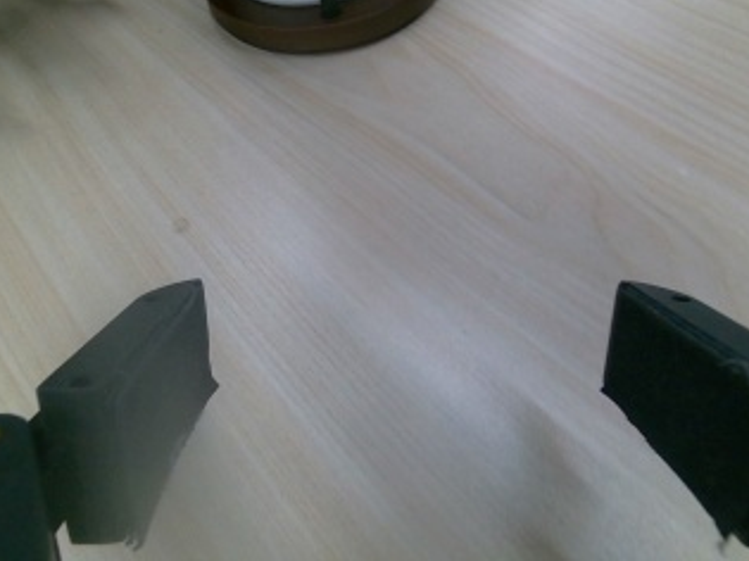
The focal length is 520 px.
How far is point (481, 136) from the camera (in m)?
0.18
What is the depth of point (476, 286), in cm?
14.9
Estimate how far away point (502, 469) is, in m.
0.12
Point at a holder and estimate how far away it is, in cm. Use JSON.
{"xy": [317, 27], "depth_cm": 19.8}
